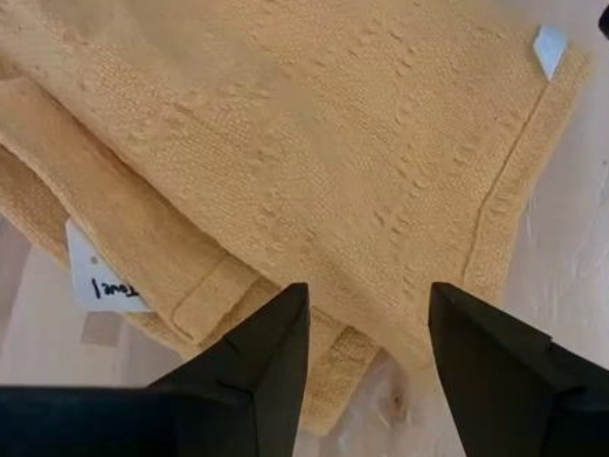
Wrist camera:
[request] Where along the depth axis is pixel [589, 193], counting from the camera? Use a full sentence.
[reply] In this image, the depth of pixel [589, 193] is roughly 21.8 cm.
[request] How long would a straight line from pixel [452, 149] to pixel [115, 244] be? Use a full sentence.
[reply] The 3D distance between pixel [452, 149] and pixel [115, 244] comes to 13.1 cm.
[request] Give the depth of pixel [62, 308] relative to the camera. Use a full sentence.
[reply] Pixel [62, 308] has a depth from the camera of 18.5 cm.
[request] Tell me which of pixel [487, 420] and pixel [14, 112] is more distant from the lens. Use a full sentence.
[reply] Of pixel [487, 420] and pixel [14, 112], the one with the larger depth is pixel [14, 112].
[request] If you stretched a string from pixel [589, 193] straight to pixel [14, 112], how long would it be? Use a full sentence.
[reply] The direct distance between pixel [589, 193] and pixel [14, 112] works out to 25.2 cm.
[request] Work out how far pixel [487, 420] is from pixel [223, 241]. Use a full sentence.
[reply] Measured point to point, pixel [487, 420] and pixel [223, 241] are 11.1 cm apart.
